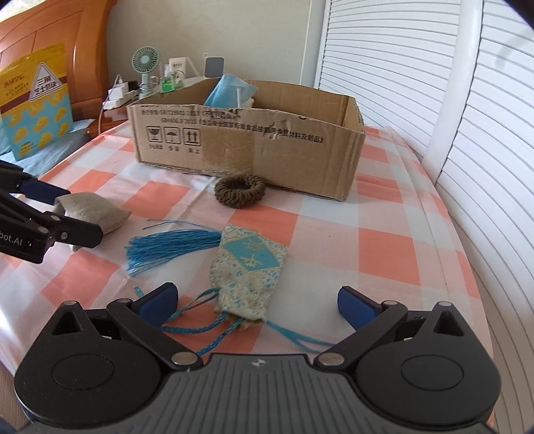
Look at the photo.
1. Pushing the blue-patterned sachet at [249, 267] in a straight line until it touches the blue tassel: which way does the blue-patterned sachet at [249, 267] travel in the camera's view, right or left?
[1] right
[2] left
[2]
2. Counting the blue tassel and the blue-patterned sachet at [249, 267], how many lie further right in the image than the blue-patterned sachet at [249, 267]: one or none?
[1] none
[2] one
[1]
